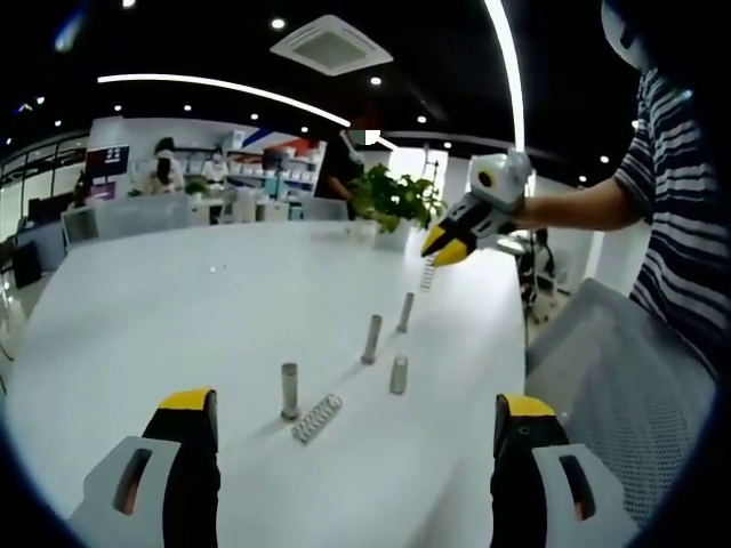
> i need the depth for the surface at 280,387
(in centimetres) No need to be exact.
21 cm
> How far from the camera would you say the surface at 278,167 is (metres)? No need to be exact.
3.51 m
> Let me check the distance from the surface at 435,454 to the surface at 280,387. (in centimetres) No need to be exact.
15 cm
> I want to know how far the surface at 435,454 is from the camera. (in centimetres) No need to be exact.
15 cm
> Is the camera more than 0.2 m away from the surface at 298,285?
yep
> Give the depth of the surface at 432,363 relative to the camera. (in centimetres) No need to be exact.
28 cm
